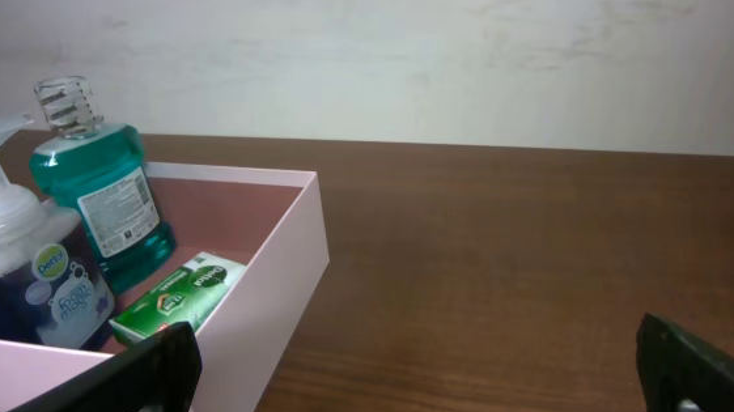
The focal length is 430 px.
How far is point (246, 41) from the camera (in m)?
0.596
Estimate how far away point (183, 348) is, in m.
0.088
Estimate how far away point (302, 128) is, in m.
0.646
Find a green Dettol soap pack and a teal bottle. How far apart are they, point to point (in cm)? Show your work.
Green Dettol soap pack: at (186, 296), depth ≈ 31.4 cm
Teal bottle: at (87, 170), depth ≈ 31.3 cm
Difference across the image ≈ 11.9 cm
Depth difference = 31.4 − 31.3 = 0.1 cm
Distance = √(difference across the image² + depth difference²) = √(11.9² + 0.1²) = 11.9 cm
